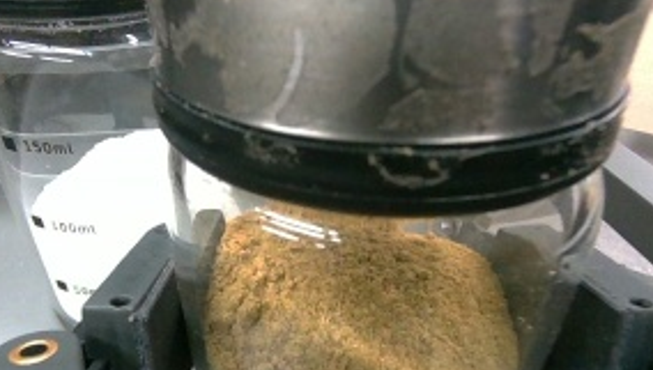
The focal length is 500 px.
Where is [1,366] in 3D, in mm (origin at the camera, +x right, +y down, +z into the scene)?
(-40, 22, 58)

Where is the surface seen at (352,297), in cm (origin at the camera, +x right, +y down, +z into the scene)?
(0.3, 1.3, 5.5)

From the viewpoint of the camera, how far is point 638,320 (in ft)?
0.226

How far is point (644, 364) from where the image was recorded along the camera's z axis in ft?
0.233

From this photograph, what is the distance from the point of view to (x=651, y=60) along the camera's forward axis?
1150 mm

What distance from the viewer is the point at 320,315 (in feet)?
0.186

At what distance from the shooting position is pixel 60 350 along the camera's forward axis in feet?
0.202

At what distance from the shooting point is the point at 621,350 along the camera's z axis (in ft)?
0.230

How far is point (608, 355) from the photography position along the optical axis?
0.235 feet

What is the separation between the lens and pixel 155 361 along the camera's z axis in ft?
0.230

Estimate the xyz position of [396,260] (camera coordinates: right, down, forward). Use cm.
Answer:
(0.8, 0.8, 5.4)

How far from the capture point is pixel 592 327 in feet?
0.245
